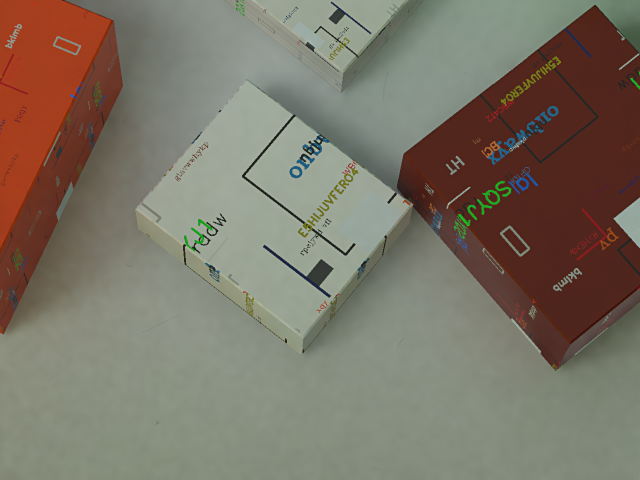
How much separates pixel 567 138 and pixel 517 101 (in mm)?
25

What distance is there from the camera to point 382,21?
97.8cm

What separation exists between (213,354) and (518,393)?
12.7cm

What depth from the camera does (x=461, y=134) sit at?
94.4 cm

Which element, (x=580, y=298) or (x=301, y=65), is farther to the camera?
(x=301, y=65)

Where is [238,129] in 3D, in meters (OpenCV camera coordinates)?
(-0.034, -0.046, 0.959)

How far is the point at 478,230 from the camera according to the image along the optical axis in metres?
0.93

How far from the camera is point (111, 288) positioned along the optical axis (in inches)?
38.14

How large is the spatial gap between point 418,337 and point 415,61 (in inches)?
4.84

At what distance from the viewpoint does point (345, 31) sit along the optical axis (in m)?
0.98

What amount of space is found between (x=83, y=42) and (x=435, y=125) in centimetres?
16.4

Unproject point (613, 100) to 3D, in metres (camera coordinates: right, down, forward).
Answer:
(0.120, -0.057, 0.950)

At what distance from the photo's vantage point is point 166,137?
989 mm

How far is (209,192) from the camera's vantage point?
3.121 feet

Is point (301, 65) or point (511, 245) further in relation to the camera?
point (301, 65)

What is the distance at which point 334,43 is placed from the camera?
38.37 inches

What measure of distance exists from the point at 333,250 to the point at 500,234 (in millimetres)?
69

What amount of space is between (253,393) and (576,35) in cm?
19.9

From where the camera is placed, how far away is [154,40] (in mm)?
1001

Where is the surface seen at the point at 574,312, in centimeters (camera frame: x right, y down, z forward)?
(10.1, 2.9, 92.4)
